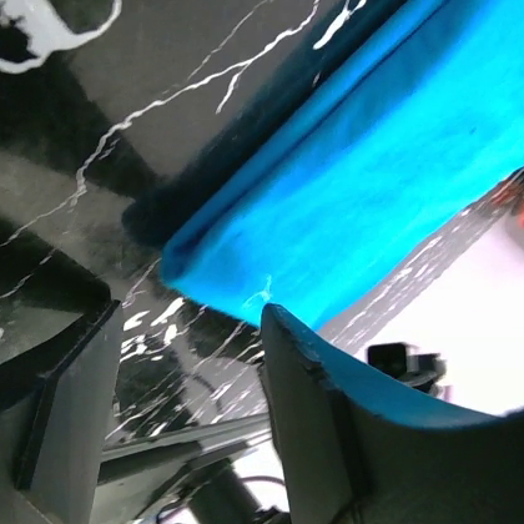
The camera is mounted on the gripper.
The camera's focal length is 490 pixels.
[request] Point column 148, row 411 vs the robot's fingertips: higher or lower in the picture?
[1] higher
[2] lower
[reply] 2
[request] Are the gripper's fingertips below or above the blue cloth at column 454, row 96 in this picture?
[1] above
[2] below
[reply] 2
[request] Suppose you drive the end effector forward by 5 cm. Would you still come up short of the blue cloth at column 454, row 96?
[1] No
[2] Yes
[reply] 2
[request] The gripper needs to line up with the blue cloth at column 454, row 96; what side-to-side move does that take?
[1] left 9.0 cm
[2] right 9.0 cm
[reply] 2
